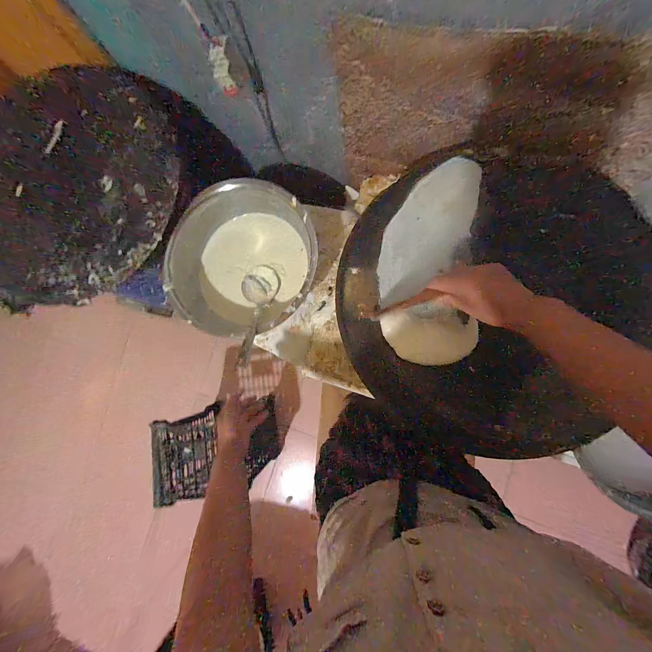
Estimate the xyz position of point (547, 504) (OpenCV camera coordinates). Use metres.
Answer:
(0.482, 0.388, 0.607)

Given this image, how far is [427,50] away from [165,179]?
1.998 ft

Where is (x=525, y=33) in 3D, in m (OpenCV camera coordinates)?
(0.320, -0.468, 0.446)

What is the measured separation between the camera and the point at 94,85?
519 millimetres

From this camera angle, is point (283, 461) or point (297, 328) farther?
point (283, 461)

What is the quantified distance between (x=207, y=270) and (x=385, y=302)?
538mm

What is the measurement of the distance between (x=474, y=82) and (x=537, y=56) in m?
0.094

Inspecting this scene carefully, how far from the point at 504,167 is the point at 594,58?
177 mm

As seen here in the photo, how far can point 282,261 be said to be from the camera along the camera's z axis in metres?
0.814

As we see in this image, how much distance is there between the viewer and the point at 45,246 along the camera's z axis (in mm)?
434

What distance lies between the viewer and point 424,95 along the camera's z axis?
55.9 centimetres

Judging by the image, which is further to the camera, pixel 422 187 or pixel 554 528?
pixel 554 528

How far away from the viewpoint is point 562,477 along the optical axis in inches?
23.38

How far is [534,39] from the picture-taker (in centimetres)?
44.5

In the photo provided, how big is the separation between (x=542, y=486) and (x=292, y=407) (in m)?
0.899

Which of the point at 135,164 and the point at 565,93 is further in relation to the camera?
the point at 135,164

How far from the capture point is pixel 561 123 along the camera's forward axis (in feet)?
1.592

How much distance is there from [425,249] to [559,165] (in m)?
0.306

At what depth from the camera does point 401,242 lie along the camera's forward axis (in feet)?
1.623

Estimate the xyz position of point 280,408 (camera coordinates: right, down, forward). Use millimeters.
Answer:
(-206, 372, 1252)

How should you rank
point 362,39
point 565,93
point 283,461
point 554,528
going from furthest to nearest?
1. point 283,461
2. point 554,528
3. point 362,39
4. point 565,93

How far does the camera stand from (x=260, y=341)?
79.7cm

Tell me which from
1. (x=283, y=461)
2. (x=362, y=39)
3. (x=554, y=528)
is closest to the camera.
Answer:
(x=362, y=39)
